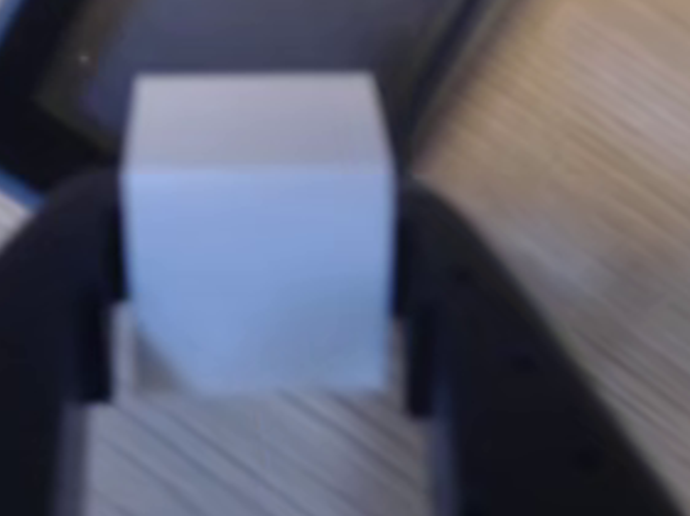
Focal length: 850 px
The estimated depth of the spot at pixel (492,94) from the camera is 19.0 centimetres.
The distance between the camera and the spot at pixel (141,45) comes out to 17.6 centimetres.
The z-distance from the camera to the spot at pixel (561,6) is 18.8 centimetres.
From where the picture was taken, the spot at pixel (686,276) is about 20.0 centimetres away.
